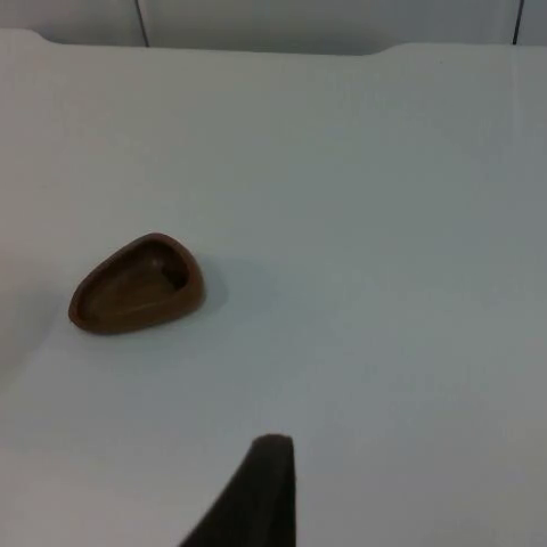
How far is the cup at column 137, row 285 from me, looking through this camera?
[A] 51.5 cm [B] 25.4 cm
A
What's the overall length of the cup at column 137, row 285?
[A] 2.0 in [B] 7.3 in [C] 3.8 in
C
